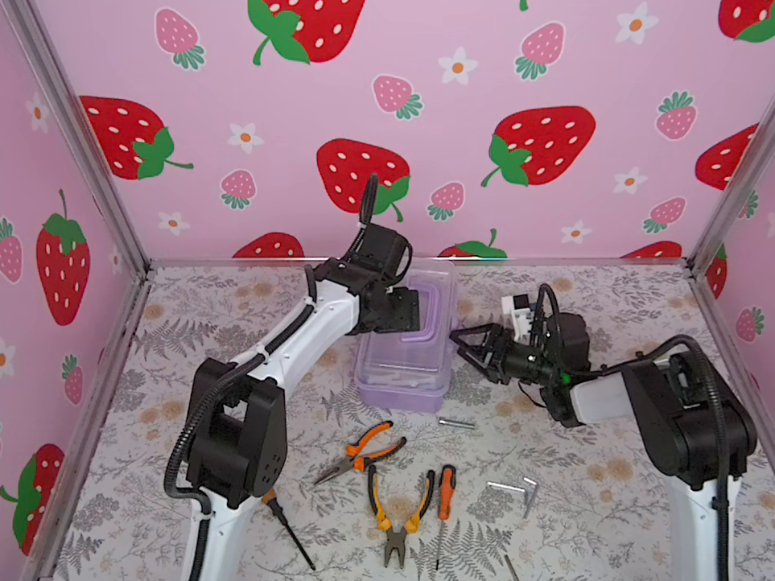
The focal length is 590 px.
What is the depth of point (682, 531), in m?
0.64
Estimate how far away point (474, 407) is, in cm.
102.3
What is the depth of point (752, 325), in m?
1.10
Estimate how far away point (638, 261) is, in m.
1.28
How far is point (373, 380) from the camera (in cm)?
96.3
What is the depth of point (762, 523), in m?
0.89
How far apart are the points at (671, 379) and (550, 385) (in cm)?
23.1
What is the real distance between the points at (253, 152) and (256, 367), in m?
0.62
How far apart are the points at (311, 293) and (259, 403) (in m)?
0.17
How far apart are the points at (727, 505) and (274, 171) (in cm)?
89.8
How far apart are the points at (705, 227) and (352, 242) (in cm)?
81.7
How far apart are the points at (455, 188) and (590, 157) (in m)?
0.25
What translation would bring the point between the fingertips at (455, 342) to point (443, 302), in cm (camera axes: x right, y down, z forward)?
-2.1, -6.9, -0.6
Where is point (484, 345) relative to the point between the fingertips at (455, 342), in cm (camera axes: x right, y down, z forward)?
3.8, 0.2, -7.4
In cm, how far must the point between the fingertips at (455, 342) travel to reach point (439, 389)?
9.8
